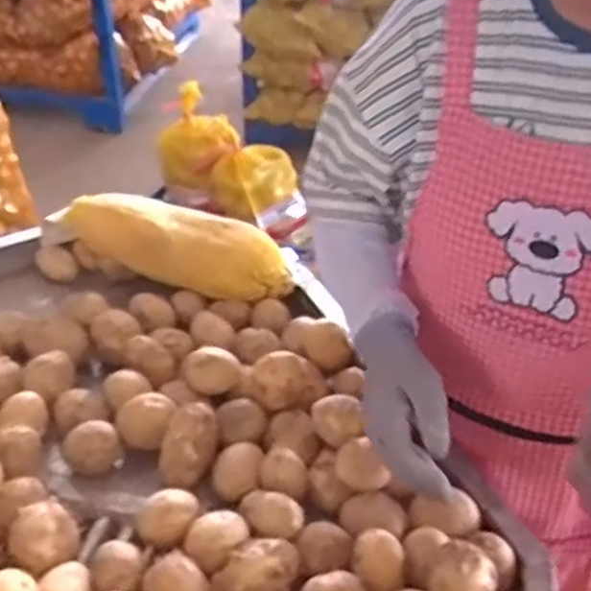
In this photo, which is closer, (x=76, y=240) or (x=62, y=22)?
(x=76, y=240)

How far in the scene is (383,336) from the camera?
67.0 cm

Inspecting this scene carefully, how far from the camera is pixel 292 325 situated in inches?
36.22

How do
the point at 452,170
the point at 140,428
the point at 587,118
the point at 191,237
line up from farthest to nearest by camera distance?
the point at 191,237, the point at 140,428, the point at 452,170, the point at 587,118

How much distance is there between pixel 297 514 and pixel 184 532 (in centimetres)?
10.5

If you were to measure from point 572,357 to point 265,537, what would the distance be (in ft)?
1.042

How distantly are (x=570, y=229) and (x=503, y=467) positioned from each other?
0.270 metres

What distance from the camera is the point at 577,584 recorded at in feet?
2.740

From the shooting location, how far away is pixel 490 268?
26.37 inches

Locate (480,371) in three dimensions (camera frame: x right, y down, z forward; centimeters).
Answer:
(17.9, 7.4, 72.5)

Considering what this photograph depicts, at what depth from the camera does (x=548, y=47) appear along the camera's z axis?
1.959 feet

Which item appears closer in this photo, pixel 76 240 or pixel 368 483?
pixel 368 483

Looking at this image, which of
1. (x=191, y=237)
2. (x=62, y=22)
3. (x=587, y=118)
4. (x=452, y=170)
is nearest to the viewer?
(x=587, y=118)

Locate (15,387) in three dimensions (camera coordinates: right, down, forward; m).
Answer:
(-0.306, 0.100, 0.836)

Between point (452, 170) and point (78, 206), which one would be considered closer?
point (452, 170)

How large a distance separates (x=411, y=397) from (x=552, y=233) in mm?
184

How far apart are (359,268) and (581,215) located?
0.223 m

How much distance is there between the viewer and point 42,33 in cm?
261.2

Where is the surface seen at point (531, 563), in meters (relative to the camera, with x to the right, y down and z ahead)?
(0.210, 0.238, 0.666)

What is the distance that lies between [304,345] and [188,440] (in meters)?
0.196

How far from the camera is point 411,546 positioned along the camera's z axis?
0.683m

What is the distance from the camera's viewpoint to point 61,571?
649 millimetres

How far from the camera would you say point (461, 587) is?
0.595m
